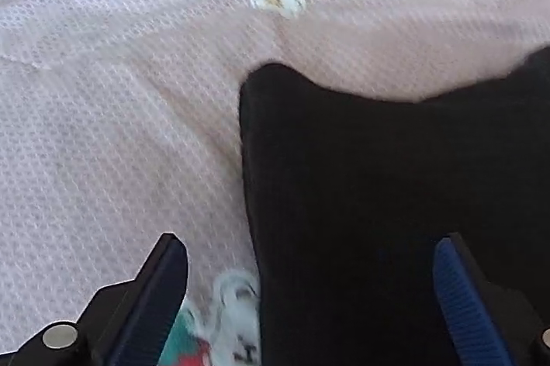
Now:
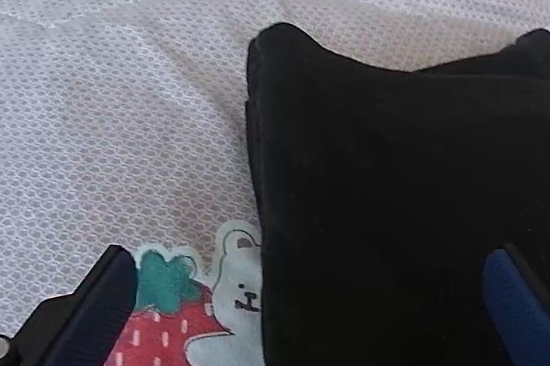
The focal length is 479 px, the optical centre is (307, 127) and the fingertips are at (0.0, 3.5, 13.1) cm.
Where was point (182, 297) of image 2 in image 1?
[180, 351]
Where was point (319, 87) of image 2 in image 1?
[313, 126]
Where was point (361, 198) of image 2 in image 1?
[361, 246]
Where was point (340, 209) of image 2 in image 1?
[338, 259]
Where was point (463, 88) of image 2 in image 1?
[467, 114]
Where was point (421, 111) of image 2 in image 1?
[423, 142]
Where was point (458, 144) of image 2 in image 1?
[465, 180]
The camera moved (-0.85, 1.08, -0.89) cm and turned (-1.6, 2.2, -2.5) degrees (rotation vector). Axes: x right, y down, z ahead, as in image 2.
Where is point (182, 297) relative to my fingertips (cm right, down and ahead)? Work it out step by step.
Match in image 1: (180, 351)
Lens distortion: too large to triangulate
Depth by eye ≈ 15.5 cm
Right of the camera ≈ -4.3 cm
Down from the camera ≈ 5.9 cm
From the fingertips = (right, down, depth) - fingertips = (-4.3, 5.9, 15.5) - (0.0, 3.5, 13.1) = (-4.3, 2.4, 2.4) cm
Is that point where the fingertips would close? no
